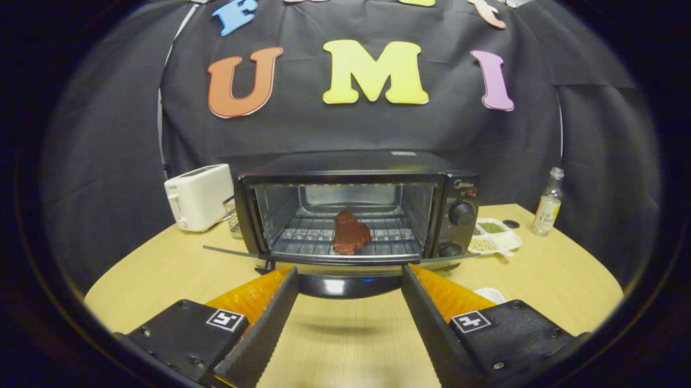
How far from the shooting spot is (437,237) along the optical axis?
26.8 cm

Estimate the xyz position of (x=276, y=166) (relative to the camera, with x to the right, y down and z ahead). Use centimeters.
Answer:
(-11.2, -5.1, 32.3)

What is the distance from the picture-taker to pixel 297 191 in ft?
1.54

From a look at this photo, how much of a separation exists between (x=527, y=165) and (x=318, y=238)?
864 mm

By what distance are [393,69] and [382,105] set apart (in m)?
0.17

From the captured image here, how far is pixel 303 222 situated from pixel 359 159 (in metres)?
0.19

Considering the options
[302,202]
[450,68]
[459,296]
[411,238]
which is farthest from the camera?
[450,68]

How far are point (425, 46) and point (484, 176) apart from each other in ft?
1.99

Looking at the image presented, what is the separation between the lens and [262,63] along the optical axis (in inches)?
22.34

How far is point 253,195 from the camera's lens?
27.6 cm

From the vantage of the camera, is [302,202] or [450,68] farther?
[450,68]

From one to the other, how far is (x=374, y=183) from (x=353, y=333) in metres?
0.23

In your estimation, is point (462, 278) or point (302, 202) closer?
point (462, 278)

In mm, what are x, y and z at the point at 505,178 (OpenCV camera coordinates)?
(630, -65, 640)

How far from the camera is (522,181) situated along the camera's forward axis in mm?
633

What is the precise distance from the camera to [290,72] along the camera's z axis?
0.58 metres

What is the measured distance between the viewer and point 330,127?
642 mm

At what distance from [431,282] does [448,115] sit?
2.208 feet

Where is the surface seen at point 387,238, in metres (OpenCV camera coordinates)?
(0.077, 0.096, 0.378)

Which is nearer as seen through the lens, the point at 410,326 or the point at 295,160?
the point at 410,326

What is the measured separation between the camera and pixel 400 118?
0.62 m

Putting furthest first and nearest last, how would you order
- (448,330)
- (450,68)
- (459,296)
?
(450,68), (459,296), (448,330)

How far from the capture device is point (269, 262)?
307 millimetres
